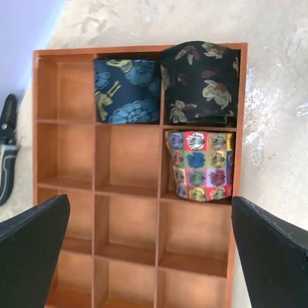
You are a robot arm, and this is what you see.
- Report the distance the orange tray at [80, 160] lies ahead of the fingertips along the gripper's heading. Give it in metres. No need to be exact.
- ~0.18 metres.
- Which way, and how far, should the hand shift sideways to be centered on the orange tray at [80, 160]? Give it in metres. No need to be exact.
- 0.11 metres to the left.
